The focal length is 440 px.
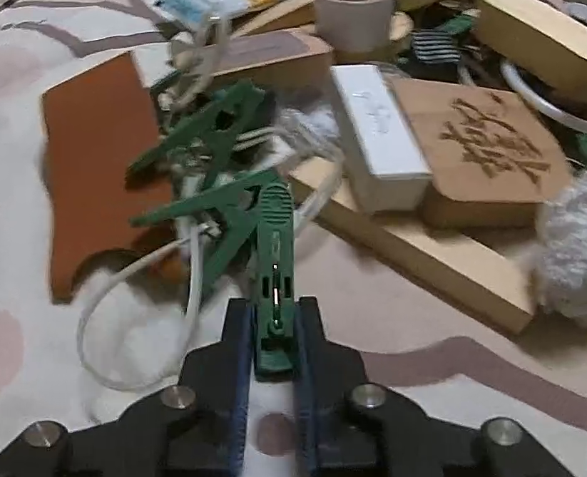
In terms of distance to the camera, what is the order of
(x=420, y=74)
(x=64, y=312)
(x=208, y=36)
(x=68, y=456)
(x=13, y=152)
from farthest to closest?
(x=208, y=36)
(x=420, y=74)
(x=13, y=152)
(x=64, y=312)
(x=68, y=456)

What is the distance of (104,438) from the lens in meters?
0.068

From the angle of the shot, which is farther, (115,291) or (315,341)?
(115,291)

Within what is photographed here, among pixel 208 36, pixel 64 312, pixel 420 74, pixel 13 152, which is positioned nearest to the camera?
pixel 64 312

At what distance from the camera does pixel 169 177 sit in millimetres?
139

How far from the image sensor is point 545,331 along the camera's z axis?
122 mm

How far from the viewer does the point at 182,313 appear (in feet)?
0.421

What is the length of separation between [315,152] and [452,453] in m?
0.116

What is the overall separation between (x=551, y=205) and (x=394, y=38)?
0.143 m

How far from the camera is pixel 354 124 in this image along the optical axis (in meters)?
0.143

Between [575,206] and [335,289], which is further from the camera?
[335,289]

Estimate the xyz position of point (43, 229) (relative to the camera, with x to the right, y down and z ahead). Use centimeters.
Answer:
(-9.2, -0.2, 14.4)

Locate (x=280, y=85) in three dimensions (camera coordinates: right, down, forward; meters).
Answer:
(-0.005, -0.070, 0.192)

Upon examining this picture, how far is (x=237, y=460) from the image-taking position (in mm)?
70

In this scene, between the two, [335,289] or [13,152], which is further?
[13,152]

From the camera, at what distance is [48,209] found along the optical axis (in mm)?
151

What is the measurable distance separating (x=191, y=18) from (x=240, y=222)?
0.525 ft

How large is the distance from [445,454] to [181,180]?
0.373 ft

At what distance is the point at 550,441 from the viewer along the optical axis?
0.325ft

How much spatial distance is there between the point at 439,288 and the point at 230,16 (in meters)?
0.188

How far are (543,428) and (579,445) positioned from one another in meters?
0.014

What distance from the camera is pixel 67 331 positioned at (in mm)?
119

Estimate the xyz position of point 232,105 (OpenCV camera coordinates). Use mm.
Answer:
(-20, -44, 141)
